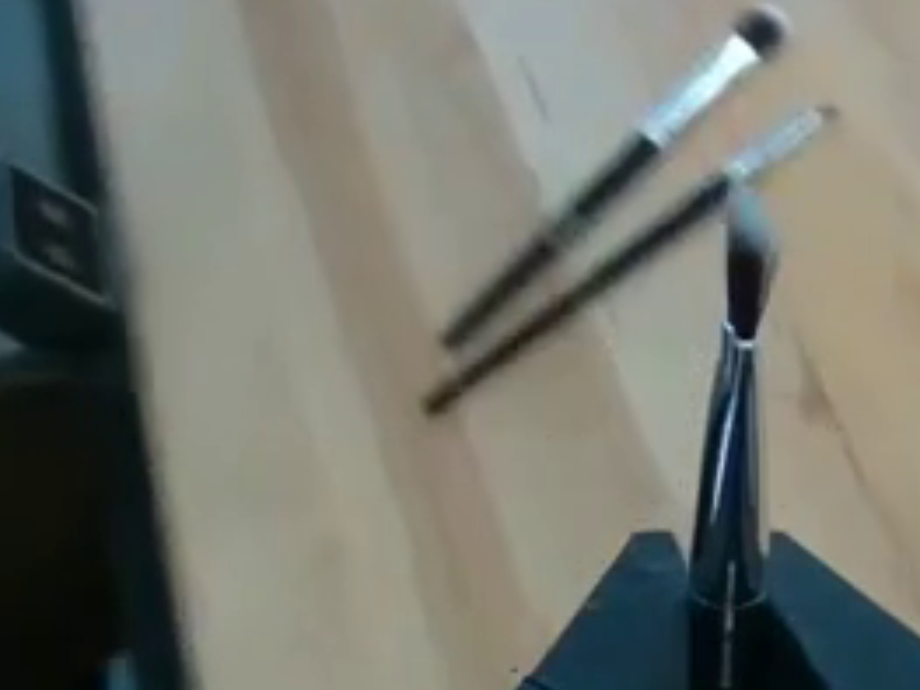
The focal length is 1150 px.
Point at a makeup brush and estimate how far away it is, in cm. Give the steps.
Location: (757, 36)
Opposite edges: (447, 346), (779, 14)
Size in the image = √((779 − 447)² + (346 − 14)²) = 470 px
True size ≈ 13.6 cm
Depth = focal length × true size ÷ size in the image = 1150 × 13.6 ÷ 470 = 33.3 cm
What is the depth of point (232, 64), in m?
0.409
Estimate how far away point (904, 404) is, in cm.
27.5
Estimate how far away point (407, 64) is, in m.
0.378
